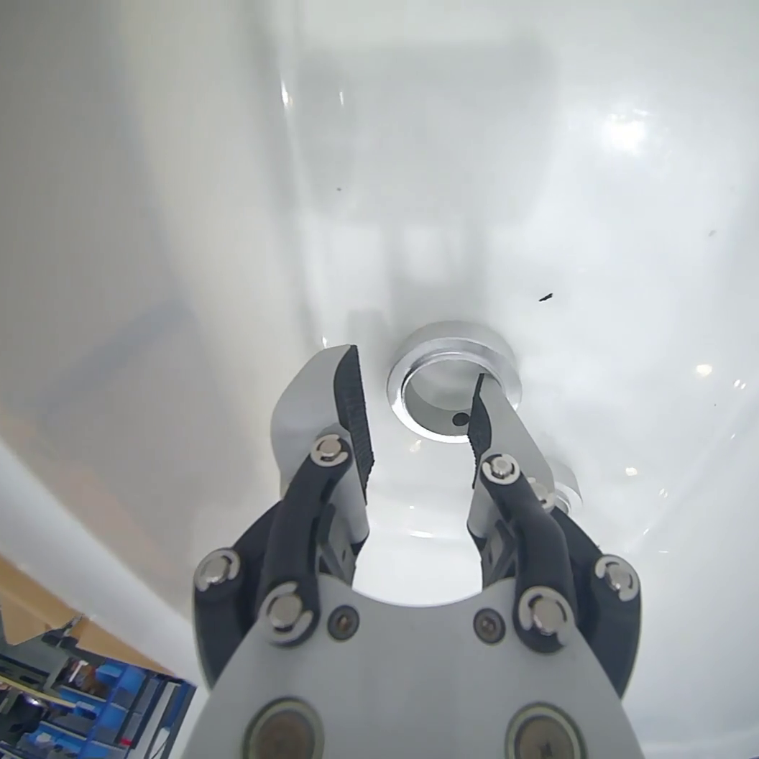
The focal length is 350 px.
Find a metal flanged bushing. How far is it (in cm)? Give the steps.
Location: (435, 372)
Endpoints: (397, 415), (505, 342)
Apparent span = sqrt((505 - 397)**2 + (415 - 342)**2) = 130 px
Real span ~ 5.0 cm
Distance from the camera = focal length * real span / apparent span = 350 * 5.0 / 130 = 13.5 cm
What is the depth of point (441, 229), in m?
0.106
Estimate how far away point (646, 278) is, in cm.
10.8
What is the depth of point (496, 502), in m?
0.082
